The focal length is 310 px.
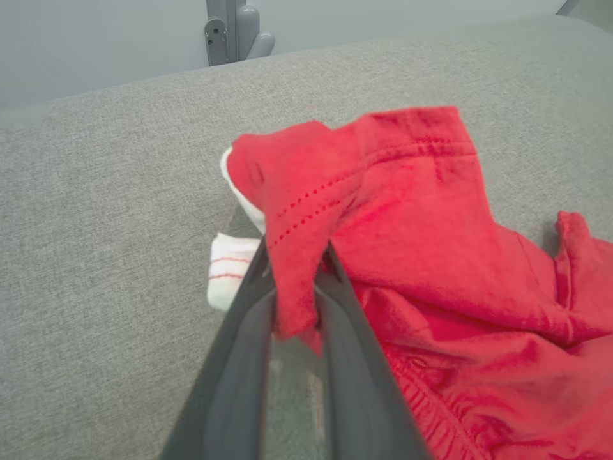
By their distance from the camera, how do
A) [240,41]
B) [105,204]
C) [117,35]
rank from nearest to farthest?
[105,204]
[117,35]
[240,41]

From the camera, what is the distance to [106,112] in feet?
0.716

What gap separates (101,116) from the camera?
21.5 centimetres

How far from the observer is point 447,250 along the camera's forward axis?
137 millimetres

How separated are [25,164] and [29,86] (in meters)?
0.386

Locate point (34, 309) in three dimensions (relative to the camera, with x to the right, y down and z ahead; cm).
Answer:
(-13.8, 4.1, 14.7)

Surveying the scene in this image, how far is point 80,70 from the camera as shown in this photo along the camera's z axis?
44.5 centimetres

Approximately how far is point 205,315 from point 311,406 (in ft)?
0.226

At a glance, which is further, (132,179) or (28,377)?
(132,179)

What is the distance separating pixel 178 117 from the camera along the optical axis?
221mm

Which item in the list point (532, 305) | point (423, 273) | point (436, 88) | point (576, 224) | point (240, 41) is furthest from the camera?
point (240, 41)

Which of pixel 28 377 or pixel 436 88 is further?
pixel 436 88

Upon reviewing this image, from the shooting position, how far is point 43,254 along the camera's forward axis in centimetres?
15.9

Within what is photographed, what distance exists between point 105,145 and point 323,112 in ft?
0.521

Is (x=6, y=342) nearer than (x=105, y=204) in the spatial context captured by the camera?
Yes

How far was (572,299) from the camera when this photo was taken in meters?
0.188

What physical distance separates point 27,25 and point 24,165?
347 millimetres

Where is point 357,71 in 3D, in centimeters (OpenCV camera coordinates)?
(4.6, -14.5, 28.1)

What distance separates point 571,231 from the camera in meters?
0.217

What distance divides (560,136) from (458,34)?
165 millimetres

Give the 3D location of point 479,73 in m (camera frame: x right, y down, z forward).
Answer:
(0.170, -0.153, 0.306)

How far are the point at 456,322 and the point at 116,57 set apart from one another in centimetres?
57.2

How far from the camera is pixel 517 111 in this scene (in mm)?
283
